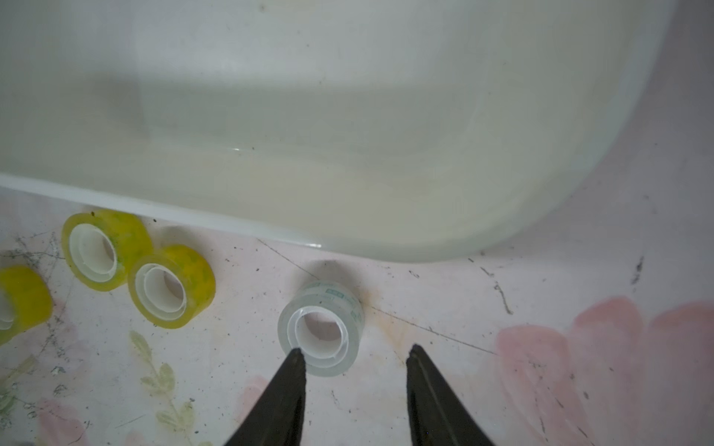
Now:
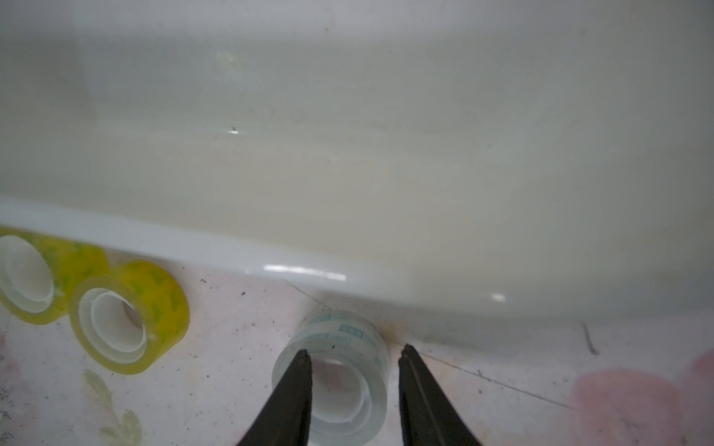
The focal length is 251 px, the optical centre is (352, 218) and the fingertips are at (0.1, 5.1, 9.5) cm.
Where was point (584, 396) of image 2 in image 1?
[504, 345]
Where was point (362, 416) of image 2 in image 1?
[342, 352]
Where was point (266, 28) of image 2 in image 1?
[278, 80]
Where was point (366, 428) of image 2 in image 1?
[345, 360]
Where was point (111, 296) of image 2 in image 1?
[160, 270]
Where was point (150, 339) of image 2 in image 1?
[189, 302]
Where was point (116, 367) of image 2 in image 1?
[162, 323]
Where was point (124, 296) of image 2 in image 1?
[170, 269]
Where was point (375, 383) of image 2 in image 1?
[351, 329]
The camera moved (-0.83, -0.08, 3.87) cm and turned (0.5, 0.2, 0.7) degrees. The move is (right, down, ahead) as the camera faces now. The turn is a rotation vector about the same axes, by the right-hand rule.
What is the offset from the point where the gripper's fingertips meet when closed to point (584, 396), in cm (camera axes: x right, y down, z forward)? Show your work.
In image 1: (504, 345)
Lens distortion: small
Corrected for the turn = (504, 345) rotated by (-0.5, -0.2, -0.7) degrees = (505, 346)
Parallax in x = 505 − 584 = -79 px
Pixels from centre = 505 − 352 = 153 px
Depth = (focal length × move right − pixels from centre × move ahead) / parallax = (251 × (-0.83) − 153 × 3.87) / (-79) = (-208.33 − 592.11) / (-79) = -800.44 / (-79) = 10.1 cm
Right of the camera ≈ 9.4 cm
Down from the camera ≈ 6.7 cm
From the fingertips = (right, down, depth) − fingertips = (9.4, 6.7, 10.1) − (0.1, 5.1, 9.5) = (9.3, 1.6, 0.6) cm
Is that point where the fingertips would close? no
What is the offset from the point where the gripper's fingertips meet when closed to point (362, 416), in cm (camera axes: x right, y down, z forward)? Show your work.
In image 1: (342, 352)
Lens distortion: small
Corrected for the turn = (342, 352) rotated by (-0.5, -0.2, -0.7) degrees = (343, 355)
Parallax in y = 355 − 416 = -61 px
Pixels from centre = 355 − 218 = 137 px
Depth = (focal length × move down − pixels from centre × move ahead) / parallax = (251 × (-0.08) − 137 × 3.87) / (-61) = (-20.08 − 530.19) / (-61) = -550.27 / (-61) = 9.0 cm
Right of the camera ≈ 0.3 cm
Down from the camera ≈ 6.7 cm
From the fingertips = (right, down, depth) − fingertips = (0.3, 6.7, 9.0) − (0.1, 5.1, 9.5) = (0.2, 1.6, -0.5) cm
Is that point where the fingertips would close? maybe
